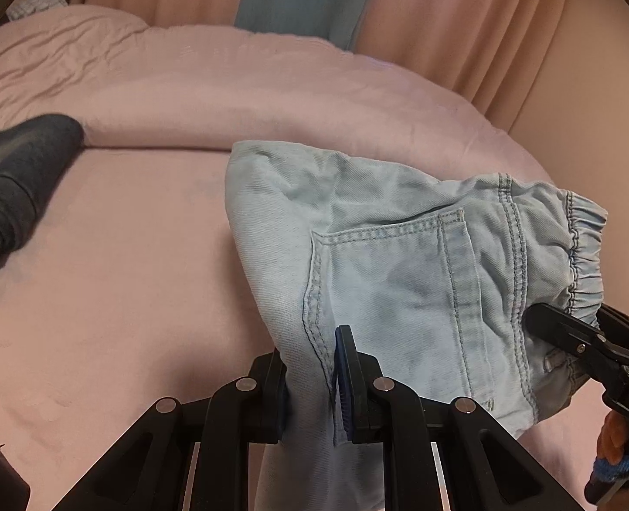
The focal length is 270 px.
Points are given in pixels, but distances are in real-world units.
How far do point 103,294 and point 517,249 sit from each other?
0.30 metres

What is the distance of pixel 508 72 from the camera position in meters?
0.84

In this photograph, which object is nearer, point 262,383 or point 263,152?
point 262,383

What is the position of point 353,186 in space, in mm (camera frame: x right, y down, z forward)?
(22, -39, 147)

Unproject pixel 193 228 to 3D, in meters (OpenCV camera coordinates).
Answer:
(-0.117, -0.027, 0.241)

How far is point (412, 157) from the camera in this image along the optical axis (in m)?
0.37

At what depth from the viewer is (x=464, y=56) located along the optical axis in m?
0.81

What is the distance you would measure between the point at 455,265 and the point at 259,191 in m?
0.11

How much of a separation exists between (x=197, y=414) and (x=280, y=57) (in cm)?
75.5

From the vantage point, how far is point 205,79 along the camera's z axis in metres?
0.32

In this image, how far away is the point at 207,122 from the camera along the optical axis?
0.989ft

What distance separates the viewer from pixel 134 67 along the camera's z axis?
1.190ft

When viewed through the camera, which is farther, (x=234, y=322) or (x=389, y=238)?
(x=234, y=322)

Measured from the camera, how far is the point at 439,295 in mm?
130

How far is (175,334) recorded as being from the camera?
0.566 feet

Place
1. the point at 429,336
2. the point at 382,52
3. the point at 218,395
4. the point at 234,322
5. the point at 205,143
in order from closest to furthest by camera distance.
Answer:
the point at 218,395 < the point at 429,336 < the point at 234,322 < the point at 205,143 < the point at 382,52

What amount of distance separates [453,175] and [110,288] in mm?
484
